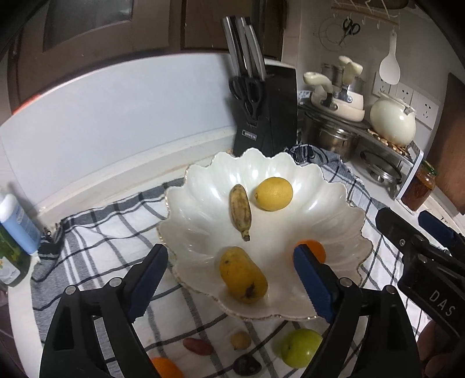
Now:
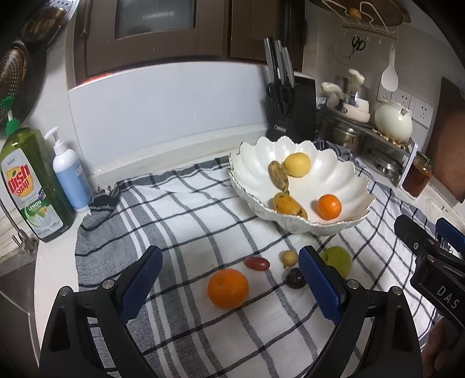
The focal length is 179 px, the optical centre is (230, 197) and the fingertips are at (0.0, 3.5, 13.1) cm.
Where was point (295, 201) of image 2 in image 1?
[249, 267]
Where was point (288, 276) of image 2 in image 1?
[236, 362]
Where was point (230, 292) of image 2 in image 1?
out of view
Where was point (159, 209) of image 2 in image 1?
[97, 261]
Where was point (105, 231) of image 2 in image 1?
[51, 285]
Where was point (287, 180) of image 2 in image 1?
[249, 218]
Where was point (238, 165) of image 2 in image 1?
[180, 201]
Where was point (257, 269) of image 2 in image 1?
[198, 354]
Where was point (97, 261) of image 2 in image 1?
[49, 318]
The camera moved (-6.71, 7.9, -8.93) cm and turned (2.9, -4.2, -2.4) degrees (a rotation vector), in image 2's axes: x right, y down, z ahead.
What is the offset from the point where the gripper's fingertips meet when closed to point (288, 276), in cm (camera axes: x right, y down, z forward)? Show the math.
In image 1: (236, 362)
Lens distortion: too large to triangulate
Estimated depth ≈ 20.3 cm
Right of the camera ≈ 7.4 cm
Down from the camera ≈ 9.9 cm
From the fingertips = (right, down, depth) - fingertips = (7.4, 9.9, 20.3) - (0.0, 3.5, 13.1) = (7.4, 6.4, 7.2) cm
If I closed now, would that point be between the fingertips? no
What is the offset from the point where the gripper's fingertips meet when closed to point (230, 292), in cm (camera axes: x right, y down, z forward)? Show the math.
In image 1: out of view, so can't triangulate
Estimated depth ≈ 16.8 cm
Right of the camera ≈ 0.0 cm
Down from the camera ≈ 9.8 cm
From the fingertips = (right, down, depth) - fingertips = (0.0, 9.8, 16.8) - (0.0, 3.5, 13.1) = (0.0, 6.3, 3.7) cm
If I closed now, would that point be between the fingertips? no
